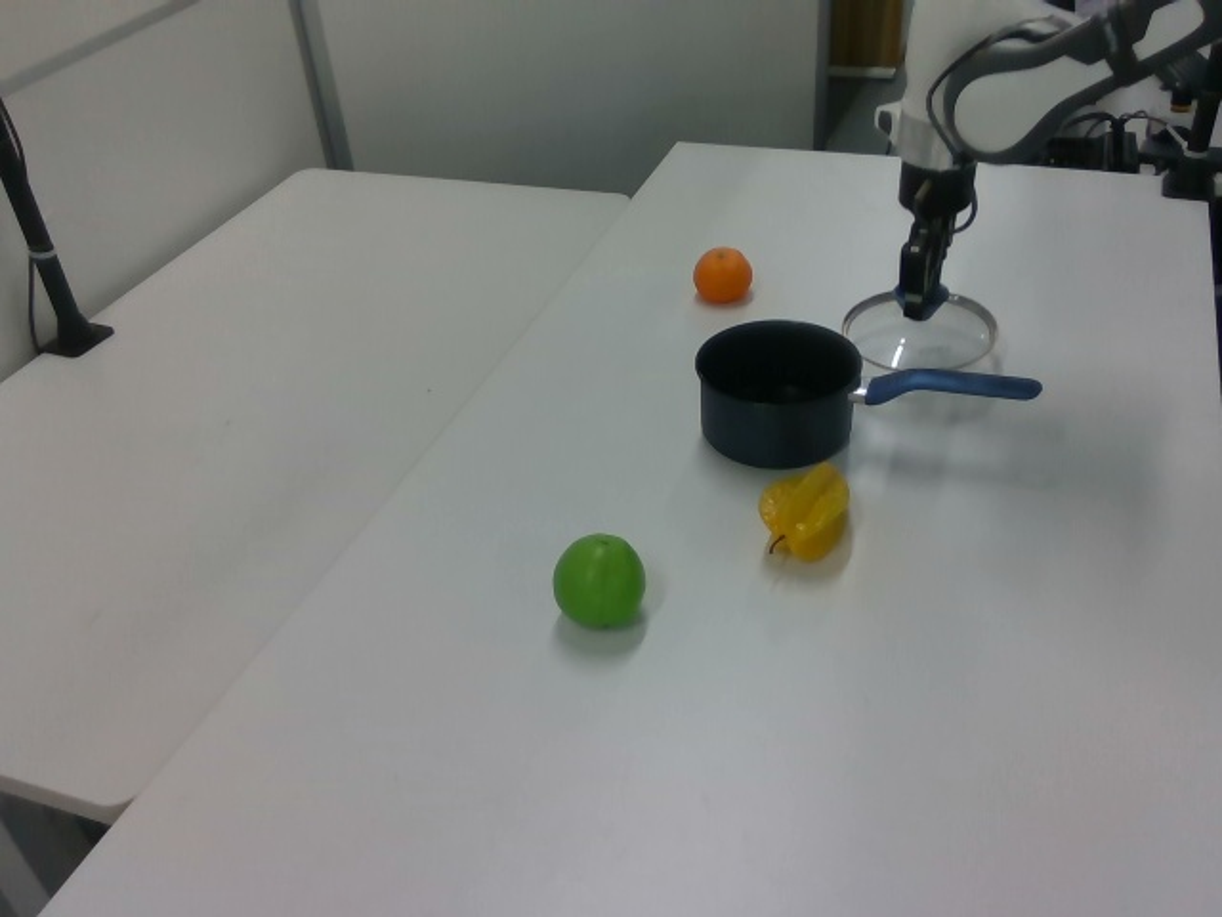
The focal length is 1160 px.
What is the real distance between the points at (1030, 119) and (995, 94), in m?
0.036
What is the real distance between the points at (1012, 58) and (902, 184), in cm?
23.0
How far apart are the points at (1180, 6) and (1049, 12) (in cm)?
17.6
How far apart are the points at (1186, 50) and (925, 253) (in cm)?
32.5
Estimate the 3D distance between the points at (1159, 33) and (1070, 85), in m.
0.075
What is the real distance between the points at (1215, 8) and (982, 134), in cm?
19.6
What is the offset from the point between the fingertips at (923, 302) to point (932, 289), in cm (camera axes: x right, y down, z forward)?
1.5, -1.7, 1.6
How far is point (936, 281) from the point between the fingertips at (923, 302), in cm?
3.1
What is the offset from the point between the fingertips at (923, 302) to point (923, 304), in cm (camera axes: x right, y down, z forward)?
-1.0, 0.7, -3.8
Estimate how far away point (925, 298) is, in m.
1.258
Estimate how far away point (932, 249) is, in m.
1.225
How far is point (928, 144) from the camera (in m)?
1.142
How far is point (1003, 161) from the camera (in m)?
1.033
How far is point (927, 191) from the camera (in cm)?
118.0
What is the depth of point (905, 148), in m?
1.165
